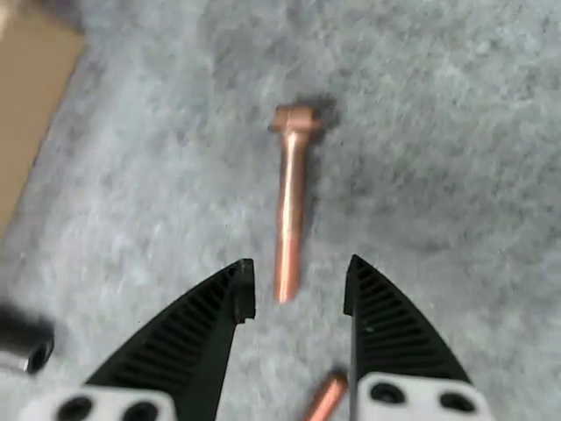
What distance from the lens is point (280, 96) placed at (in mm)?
154

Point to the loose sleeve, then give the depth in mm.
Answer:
(23, 346), 181 mm

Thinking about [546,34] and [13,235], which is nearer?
[546,34]

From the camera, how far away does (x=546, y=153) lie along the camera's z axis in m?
0.145

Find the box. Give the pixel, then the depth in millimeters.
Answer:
(24, 105), 146 millimeters

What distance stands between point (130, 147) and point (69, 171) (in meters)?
0.030

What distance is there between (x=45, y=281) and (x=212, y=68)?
124 millimetres

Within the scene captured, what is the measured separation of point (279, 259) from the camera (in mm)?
163

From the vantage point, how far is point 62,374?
0.635 ft

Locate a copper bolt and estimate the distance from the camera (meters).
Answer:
(290,206), 0.157 meters

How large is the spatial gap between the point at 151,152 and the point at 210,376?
0.331 ft

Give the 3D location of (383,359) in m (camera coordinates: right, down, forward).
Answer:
(0.024, 0.033, 0.086)

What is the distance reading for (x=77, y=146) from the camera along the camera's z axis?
0.169m

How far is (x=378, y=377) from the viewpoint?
0.077 metres

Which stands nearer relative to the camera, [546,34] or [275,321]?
[546,34]

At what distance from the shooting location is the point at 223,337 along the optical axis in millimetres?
108

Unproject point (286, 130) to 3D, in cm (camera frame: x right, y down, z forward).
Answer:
(0.6, -2.9, 15.0)

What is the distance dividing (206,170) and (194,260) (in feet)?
0.131

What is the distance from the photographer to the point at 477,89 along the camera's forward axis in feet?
0.472
